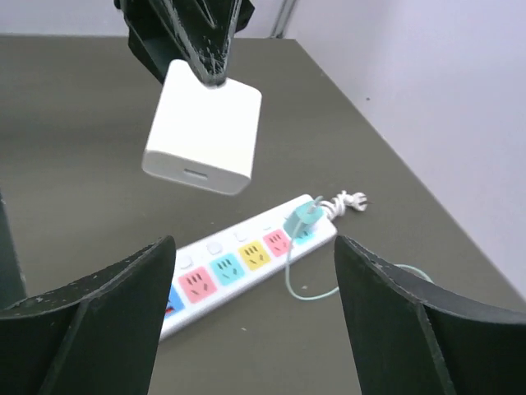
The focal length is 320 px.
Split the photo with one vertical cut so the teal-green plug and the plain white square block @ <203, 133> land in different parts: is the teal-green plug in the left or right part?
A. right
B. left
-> A
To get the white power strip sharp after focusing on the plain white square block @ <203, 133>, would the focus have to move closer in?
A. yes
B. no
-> B
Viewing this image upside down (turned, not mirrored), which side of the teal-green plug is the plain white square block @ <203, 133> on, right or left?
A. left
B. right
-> B
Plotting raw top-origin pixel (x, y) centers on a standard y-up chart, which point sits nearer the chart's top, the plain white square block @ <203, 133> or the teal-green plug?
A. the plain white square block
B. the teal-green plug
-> B
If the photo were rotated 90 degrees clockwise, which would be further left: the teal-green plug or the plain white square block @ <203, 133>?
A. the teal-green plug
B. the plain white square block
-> A
